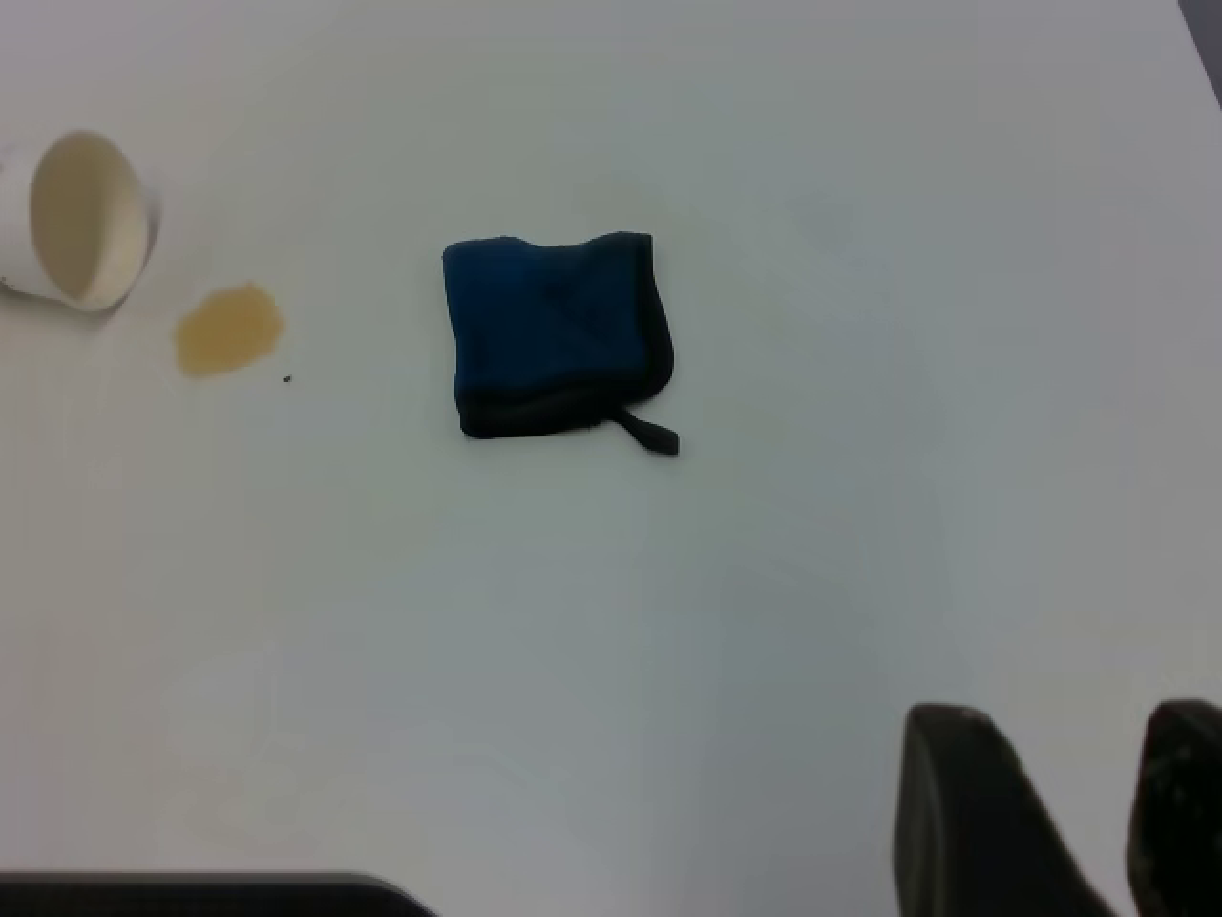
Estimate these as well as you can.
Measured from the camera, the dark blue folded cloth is 573mm away.
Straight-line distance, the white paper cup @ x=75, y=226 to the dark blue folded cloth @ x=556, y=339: 258mm.
